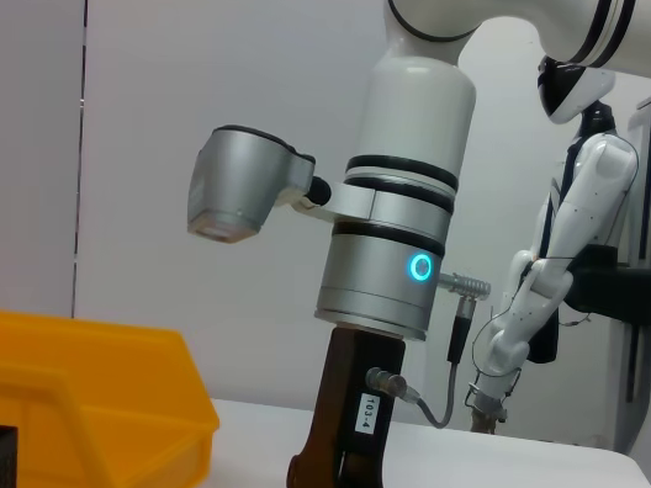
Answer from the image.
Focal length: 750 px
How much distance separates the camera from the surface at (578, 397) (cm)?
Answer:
264.5 cm.
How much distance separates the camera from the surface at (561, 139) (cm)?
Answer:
256.5 cm.
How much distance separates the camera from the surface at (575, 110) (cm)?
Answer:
202.1 cm.
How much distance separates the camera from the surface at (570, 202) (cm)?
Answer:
187.6 cm.
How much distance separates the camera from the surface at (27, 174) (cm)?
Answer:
75.7 cm.
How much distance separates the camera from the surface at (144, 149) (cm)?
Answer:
84.3 cm.
